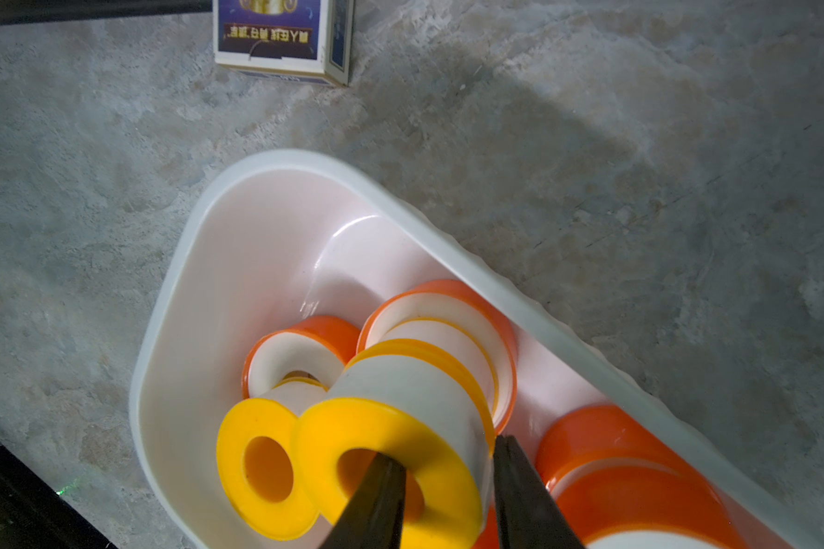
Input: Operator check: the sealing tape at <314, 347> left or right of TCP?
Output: left
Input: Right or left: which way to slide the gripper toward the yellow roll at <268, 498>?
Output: left
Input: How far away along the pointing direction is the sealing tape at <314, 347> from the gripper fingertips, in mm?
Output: 54 millimeters
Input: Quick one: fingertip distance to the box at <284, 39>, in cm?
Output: 16.5 centimeters
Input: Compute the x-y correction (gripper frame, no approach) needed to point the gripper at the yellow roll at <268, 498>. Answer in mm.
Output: left 77 millimeters / down 54 millimeters
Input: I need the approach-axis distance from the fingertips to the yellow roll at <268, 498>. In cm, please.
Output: 1.8 centimeters
